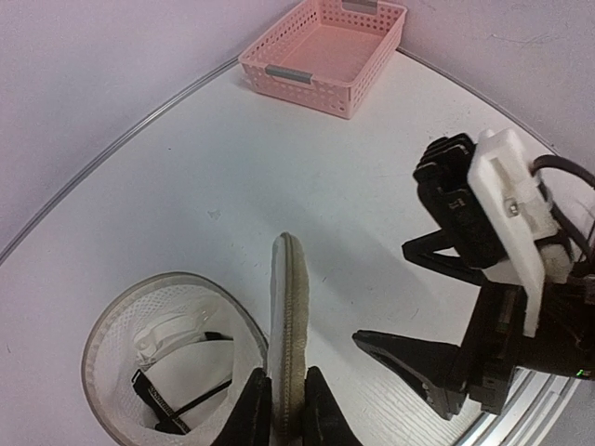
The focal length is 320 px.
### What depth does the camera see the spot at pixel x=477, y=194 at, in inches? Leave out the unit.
3.9

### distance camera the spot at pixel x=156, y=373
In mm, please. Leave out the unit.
275

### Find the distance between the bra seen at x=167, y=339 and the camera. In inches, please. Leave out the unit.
11.3

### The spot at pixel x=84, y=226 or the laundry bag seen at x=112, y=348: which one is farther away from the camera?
spot at pixel x=84, y=226

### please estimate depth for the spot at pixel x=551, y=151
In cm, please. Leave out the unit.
40.7

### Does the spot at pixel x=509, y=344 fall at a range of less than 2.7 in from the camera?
No

